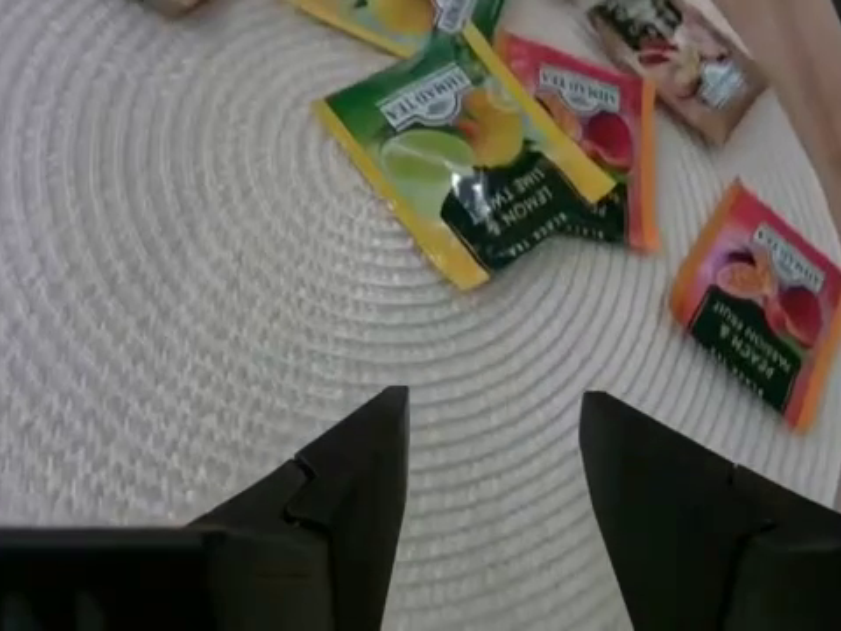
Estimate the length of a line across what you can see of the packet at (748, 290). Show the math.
True span ~ 6.7 cm
Endpoints: (696, 245), (832, 362)
Span in the image = sqrt((832 - 696)**2 + (362 - 245)**2) = 179 px
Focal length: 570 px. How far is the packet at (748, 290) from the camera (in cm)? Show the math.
Depth = focal length * true span / span in the image = 570 * 6.7 / 179 = 21.3 cm
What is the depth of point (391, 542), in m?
0.090
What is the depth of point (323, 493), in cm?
6.5
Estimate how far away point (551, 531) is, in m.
0.155
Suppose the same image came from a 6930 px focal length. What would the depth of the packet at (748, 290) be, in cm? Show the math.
Depth = focal length * true span / span in the image = 6930 * 6.7 / 179 = 259.4 cm
